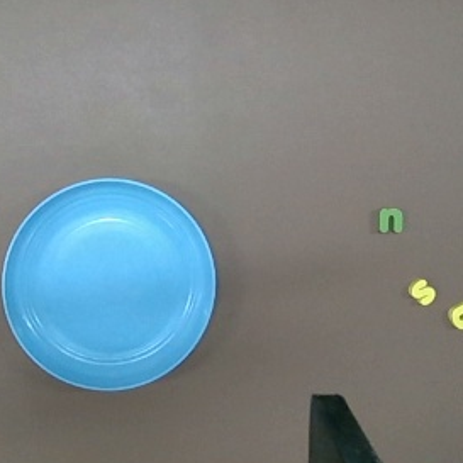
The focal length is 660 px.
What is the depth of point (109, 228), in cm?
62.9
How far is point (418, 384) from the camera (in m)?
0.652
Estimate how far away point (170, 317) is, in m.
0.631
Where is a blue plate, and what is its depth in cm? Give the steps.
Pixel: (107, 282)
Edge pixels: (2, 284), (216, 284)
Apparent size = 216 - 2 = 214 px
Actual size ≈ 20.0 cm
Depth = focal length × actual size / apparent size = 660 × 20.0 / 214 = 61.7 cm
